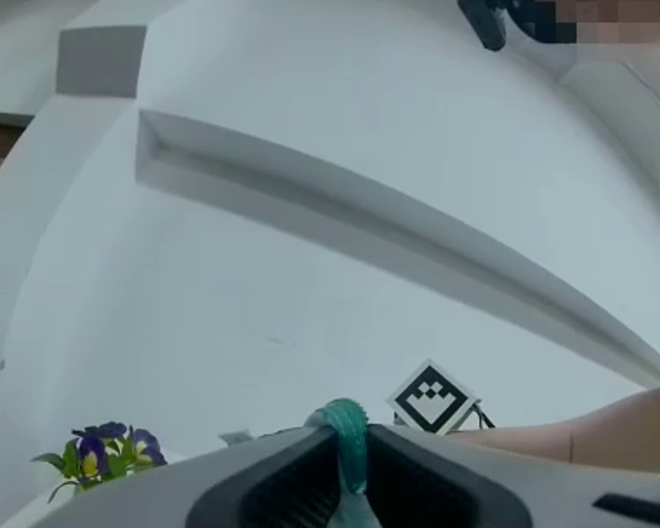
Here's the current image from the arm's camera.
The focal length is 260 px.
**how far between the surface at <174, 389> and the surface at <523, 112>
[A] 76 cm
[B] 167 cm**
B

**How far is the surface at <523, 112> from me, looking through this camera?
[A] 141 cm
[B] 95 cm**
B

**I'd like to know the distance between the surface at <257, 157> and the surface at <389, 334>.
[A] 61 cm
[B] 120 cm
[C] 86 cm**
A

